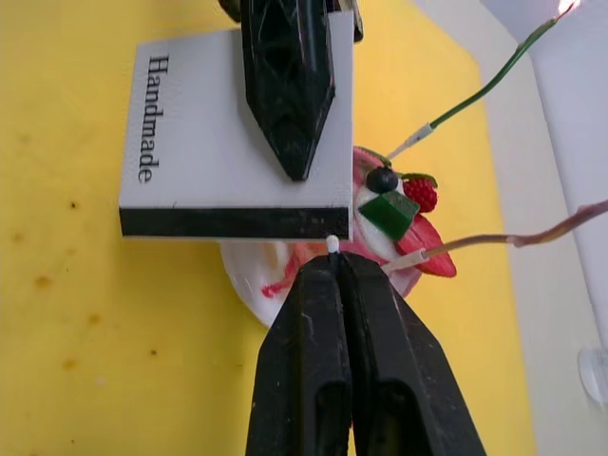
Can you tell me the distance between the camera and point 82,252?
0.17m

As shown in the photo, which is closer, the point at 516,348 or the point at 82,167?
the point at 82,167

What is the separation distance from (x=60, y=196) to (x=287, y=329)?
15.8 centimetres

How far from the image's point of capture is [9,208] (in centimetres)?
16.1

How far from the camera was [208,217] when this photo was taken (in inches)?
5.40

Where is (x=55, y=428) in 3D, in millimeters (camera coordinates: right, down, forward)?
(-103, 84, 150)

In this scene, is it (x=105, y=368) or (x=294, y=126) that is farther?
(x=105, y=368)

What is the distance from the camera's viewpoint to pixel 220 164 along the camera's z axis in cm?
13.6

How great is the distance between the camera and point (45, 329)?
15.7 cm

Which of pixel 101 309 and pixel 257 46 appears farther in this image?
pixel 101 309

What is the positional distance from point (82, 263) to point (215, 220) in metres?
0.08

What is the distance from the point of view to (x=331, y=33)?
0.13 meters

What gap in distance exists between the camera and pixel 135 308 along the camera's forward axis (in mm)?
181

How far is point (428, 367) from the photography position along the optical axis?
2.48 inches

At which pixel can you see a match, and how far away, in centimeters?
[332, 243], 11.3 centimeters

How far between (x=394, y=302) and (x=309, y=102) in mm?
75

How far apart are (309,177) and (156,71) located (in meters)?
0.08

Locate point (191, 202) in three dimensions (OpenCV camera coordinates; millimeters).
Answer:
(-43, -8, 138)
